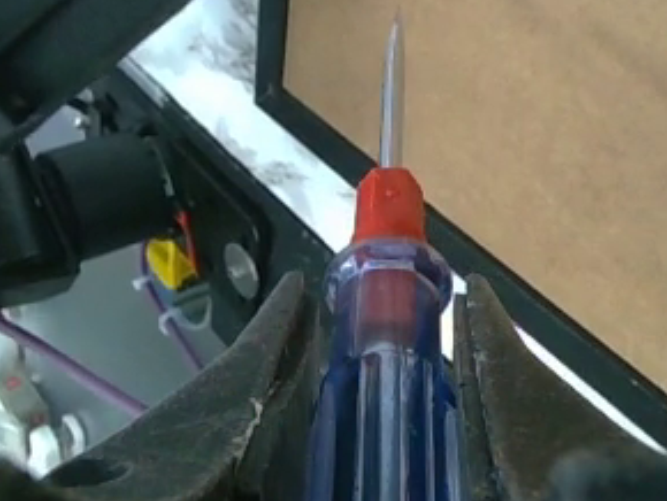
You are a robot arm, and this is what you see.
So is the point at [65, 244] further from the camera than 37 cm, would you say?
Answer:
yes
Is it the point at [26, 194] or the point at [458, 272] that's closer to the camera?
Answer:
It's the point at [458, 272].
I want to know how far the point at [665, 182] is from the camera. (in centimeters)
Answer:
About 23.3 cm from the camera.
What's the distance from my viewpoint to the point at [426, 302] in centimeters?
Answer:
13.1 cm, roughly.
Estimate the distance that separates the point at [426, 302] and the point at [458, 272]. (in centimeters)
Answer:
18.7 cm or so.
